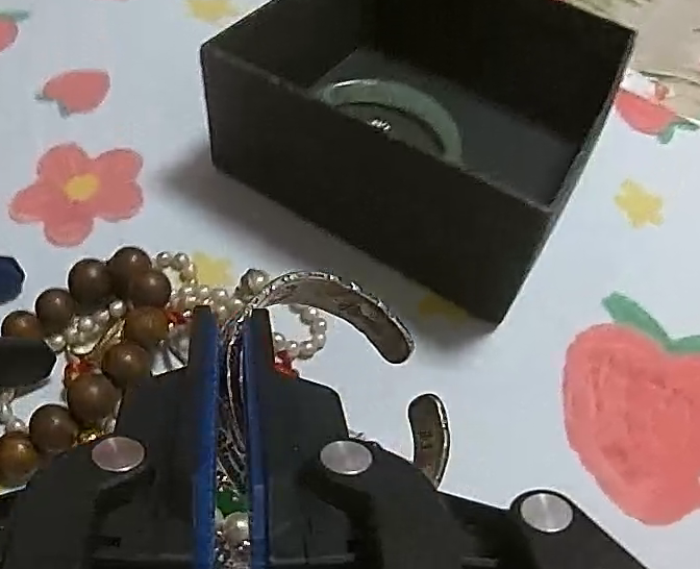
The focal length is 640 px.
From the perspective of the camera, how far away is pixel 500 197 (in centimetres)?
17.4

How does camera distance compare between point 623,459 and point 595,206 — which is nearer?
point 623,459

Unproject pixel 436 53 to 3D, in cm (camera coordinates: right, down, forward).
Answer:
(4.4, -10.6, 28.8)

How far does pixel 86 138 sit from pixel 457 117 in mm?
163

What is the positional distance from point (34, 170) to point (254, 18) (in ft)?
0.361

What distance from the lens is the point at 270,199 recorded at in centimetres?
23.9

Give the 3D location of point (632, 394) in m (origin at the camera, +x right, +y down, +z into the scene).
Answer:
(0.096, 0.040, 0.202)

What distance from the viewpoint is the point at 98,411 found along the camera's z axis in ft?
0.535

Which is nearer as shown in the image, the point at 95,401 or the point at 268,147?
the point at 95,401

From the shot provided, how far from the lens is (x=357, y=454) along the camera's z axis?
0.276 ft

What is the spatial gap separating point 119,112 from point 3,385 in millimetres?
145

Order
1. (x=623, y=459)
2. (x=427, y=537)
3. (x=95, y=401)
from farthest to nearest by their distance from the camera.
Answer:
(x=623, y=459), (x=95, y=401), (x=427, y=537)

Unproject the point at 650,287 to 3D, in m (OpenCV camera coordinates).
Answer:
(0.117, 0.005, 0.230)

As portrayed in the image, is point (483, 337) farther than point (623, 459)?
Yes

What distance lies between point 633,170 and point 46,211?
0.251 meters

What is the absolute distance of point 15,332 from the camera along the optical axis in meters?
0.180

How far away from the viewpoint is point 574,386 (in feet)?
0.665

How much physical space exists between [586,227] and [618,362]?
0.061m

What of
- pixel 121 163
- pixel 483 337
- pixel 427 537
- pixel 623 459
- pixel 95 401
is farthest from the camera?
pixel 121 163

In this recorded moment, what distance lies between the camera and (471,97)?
11.29 inches

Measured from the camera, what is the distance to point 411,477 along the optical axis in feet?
0.267

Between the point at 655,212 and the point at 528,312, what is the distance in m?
0.087

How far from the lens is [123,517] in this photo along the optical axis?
0.241ft
